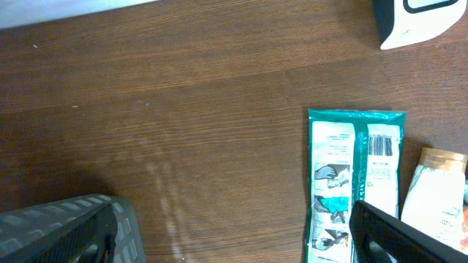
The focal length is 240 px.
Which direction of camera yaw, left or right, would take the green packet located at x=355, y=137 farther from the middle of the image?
left

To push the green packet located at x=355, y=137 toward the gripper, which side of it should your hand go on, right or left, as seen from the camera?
right

